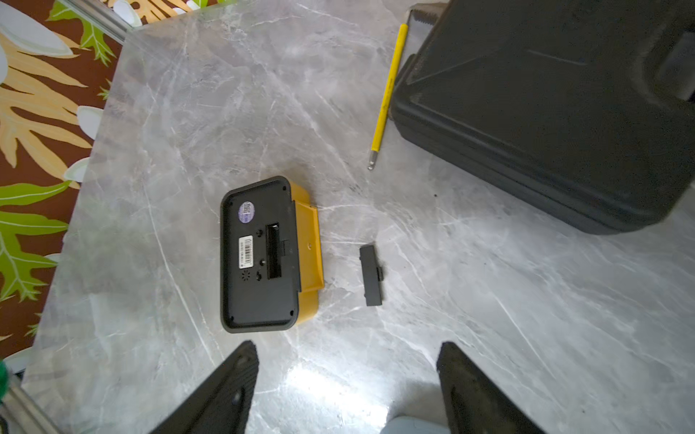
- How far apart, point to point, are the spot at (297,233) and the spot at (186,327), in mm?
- 230 mm
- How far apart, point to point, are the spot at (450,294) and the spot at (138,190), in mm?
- 518 mm
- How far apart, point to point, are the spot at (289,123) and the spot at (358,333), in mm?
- 254 mm
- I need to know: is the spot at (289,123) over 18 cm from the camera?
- yes
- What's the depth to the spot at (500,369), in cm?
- 19.9 cm
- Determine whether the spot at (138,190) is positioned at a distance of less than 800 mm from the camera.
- yes
